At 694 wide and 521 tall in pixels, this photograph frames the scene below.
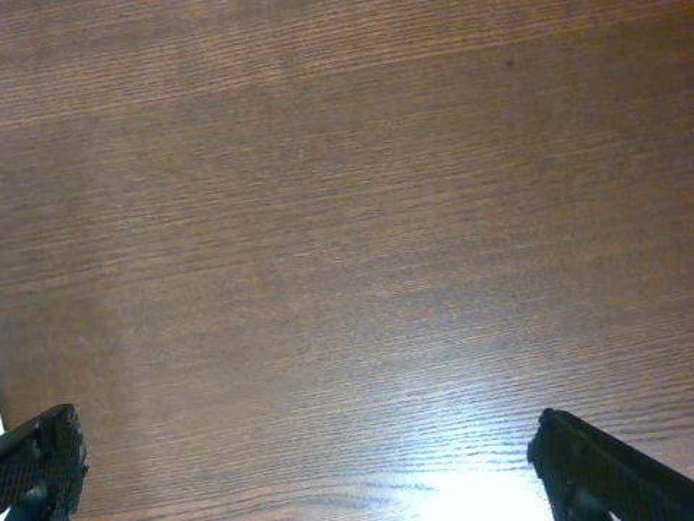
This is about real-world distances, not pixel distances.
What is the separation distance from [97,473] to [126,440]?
28 millimetres

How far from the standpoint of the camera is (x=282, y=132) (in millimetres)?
286

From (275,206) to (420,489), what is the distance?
0.204 metres

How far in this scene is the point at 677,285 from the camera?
0.323m

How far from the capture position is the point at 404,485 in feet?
1.004

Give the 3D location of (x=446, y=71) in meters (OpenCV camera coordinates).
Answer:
(0.061, -0.118, 0.298)

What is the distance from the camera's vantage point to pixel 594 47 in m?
0.309

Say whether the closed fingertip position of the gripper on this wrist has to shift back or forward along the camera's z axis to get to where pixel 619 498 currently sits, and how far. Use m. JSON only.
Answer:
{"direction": "back", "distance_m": 0.020}

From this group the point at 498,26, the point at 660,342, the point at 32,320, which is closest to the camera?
the point at 32,320

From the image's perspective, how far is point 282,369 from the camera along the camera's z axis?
0.961ft

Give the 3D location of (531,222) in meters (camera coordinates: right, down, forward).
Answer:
(0.117, -0.025, 0.309)

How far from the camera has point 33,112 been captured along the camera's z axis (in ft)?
0.874

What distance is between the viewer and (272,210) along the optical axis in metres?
0.288

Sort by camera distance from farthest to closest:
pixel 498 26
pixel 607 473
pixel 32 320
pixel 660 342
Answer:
pixel 660 342, pixel 498 26, pixel 32 320, pixel 607 473

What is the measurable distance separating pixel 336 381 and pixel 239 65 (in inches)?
8.05

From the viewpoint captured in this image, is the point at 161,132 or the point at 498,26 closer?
the point at 161,132

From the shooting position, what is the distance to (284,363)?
293 millimetres

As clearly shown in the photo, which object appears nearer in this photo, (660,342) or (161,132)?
(161,132)

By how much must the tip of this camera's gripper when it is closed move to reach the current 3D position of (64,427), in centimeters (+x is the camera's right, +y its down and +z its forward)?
(-4.5, -0.3, -1.1)

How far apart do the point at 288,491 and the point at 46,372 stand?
6.64 inches

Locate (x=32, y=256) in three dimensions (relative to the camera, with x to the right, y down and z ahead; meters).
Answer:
(-0.192, -0.002, 0.270)

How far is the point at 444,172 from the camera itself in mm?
300

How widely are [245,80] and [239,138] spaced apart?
0.116 feet

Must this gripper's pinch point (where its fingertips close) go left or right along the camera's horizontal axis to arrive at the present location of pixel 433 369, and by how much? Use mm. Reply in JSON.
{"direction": "right", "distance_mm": 62}

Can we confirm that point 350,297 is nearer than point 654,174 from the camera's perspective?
Yes

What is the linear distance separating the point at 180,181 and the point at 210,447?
167 mm

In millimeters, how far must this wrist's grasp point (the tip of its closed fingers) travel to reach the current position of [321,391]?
208
